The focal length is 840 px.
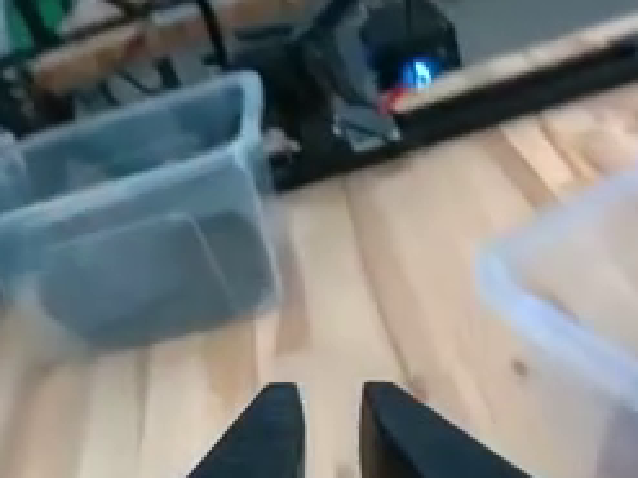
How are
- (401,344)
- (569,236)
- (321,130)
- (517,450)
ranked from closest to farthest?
(569,236)
(517,450)
(401,344)
(321,130)

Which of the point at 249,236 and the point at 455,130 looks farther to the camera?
the point at 455,130

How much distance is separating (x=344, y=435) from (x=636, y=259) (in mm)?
214

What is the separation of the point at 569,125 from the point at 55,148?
476 millimetres

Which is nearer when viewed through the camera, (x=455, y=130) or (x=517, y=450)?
(x=517, y=450)

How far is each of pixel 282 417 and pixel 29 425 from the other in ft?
1.958

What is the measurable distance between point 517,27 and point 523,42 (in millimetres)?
251

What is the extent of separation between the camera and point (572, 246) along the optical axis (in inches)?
15.51

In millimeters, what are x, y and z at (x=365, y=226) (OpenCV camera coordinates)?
(40, -11, 759)

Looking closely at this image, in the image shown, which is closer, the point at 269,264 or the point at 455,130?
the point at 269,264

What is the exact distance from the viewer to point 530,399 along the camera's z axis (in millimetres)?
511

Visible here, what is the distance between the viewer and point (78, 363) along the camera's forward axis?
2.273 ft

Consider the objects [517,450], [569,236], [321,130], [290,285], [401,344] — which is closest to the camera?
[569,236]

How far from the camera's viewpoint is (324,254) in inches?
28.90

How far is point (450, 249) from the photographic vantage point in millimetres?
684

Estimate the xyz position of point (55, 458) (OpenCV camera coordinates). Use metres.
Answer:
(-0.191, 0.159, 0.588)

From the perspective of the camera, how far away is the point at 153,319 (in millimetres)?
670

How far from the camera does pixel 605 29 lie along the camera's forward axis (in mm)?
1017

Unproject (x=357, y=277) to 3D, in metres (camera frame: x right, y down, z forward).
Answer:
(0.030, 0.032, 0.685)

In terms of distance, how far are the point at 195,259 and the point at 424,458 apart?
0.571 meters

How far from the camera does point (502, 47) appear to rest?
3558 millimetres

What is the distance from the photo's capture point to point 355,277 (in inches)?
26.97

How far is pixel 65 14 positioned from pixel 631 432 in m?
1.913
